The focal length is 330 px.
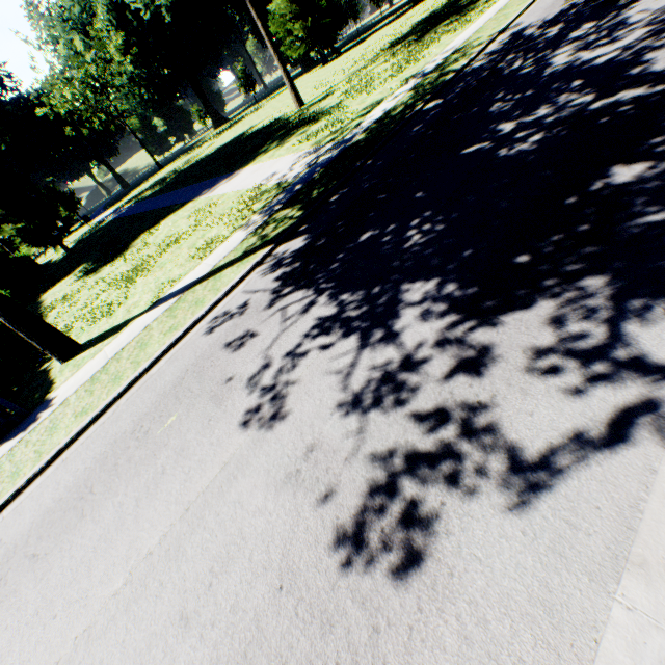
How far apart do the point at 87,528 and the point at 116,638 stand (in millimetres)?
2055

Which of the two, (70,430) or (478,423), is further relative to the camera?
(70,430)

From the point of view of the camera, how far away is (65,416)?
805cm

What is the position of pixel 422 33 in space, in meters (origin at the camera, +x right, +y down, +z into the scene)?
(6.68, -22.19, 24.70)

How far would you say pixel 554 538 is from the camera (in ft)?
8.60

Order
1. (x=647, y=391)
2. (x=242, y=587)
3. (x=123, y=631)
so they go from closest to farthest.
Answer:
(x=647, y=391), (x=242, y=587), (x=123, y=631)

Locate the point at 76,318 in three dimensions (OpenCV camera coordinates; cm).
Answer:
(-1124, -62, 1459)

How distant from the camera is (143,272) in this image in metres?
14.6

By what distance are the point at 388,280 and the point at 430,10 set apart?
42.3 metres

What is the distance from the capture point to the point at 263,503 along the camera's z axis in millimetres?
4016

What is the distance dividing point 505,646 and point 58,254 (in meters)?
50.9

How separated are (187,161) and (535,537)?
55220 millimetres

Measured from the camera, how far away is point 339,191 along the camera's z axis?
33.5 feet

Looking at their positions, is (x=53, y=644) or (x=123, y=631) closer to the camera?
(x=123, y=631)

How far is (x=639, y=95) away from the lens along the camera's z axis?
6227 mm

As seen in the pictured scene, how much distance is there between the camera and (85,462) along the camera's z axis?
6461 mm

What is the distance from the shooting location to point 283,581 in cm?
332

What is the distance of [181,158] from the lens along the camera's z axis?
190 ft

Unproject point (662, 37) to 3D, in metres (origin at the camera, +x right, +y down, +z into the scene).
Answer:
(7.26, -6.48, 7.32)

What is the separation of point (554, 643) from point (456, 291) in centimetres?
384

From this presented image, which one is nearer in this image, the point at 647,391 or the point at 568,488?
the point at 568,488

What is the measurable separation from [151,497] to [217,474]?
1232 millimetres

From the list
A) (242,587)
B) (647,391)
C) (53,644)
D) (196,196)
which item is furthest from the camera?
(196,196)
